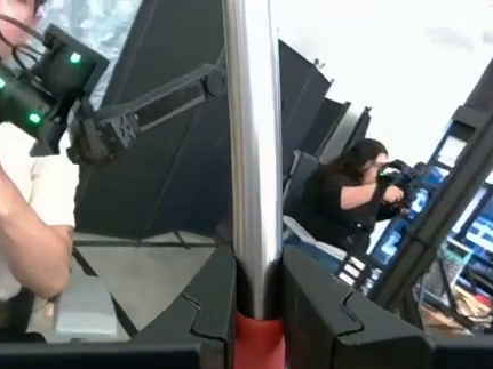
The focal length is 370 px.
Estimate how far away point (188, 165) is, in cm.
281.7
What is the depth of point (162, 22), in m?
1.94
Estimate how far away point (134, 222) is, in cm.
276.3
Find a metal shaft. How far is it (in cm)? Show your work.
Pixel: (252, 38)
Edge pixels: (231, 160), (280, 158)
Span in pixels = √((280 − 231)² + (160 − 158)²) = 49 px
Physical span ≈ 1.2 cm
Distance = focal length × physical span ÷ span in pixels = 370 × 1.2 ÷ 49 = 9.1 cm
